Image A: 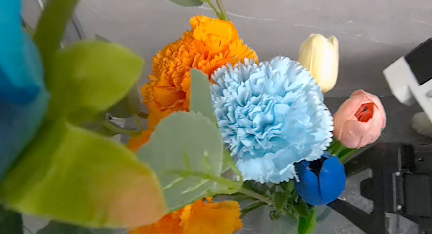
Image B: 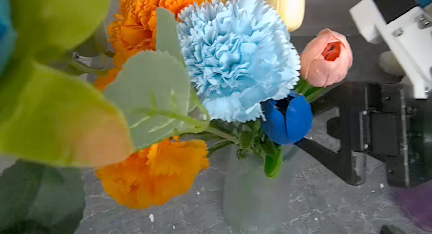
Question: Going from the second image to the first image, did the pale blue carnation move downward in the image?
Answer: yes

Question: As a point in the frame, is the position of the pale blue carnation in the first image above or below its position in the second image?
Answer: below

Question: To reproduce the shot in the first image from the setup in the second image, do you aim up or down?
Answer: up

